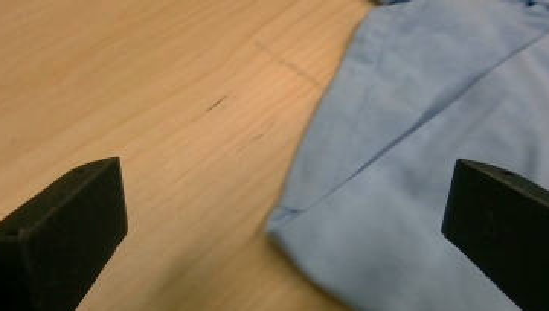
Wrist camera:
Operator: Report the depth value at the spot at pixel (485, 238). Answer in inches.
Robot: 3.2 in
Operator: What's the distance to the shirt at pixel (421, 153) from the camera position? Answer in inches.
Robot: 5.7 in
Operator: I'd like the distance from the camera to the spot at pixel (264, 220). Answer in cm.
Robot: 12.9 cm
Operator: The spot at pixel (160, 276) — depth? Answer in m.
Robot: 0.115 m
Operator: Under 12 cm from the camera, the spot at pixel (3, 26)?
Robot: no
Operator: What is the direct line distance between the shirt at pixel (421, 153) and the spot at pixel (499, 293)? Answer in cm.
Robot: 5.6 cm
